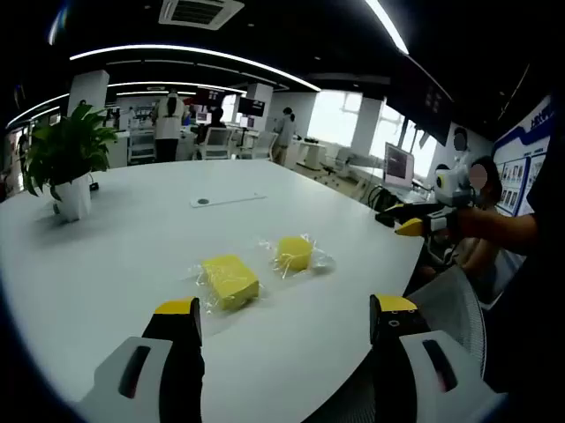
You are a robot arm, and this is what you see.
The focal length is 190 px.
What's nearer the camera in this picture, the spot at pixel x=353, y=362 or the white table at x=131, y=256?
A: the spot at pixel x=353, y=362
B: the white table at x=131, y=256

A

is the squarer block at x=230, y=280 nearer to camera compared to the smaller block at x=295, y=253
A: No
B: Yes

B

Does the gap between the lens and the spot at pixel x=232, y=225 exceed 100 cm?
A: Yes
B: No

B

